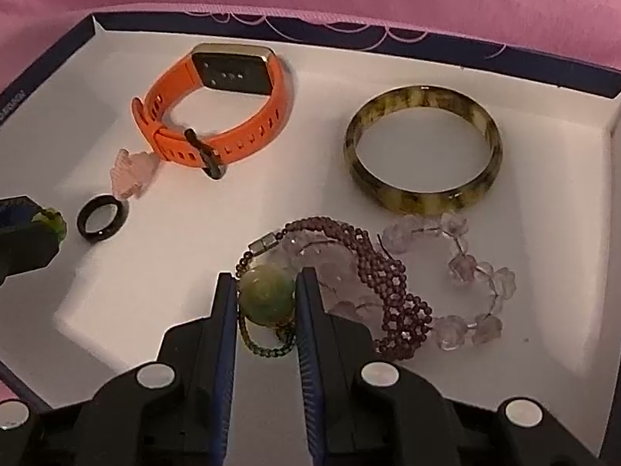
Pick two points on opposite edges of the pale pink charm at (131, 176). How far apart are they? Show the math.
Actual size ≈ 2.3 cm
Opposite edges: (123, 199), (141, 151)
Size in pixels = √((141 − 123)² + (199 − 151)²) = 51 px
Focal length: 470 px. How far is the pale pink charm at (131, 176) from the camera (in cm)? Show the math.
Distance from the camera = focal length × actual size / size in pixels = 470 × 2.3 / 51 = 21.2 cm
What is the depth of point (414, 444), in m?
0.061
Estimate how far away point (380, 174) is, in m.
0.174
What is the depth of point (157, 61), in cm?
25.8
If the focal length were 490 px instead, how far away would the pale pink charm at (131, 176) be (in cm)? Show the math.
Distance from the camera = focal length × actual size / size in pixels = 490 × 2.3 / 51 = 22.1 cm
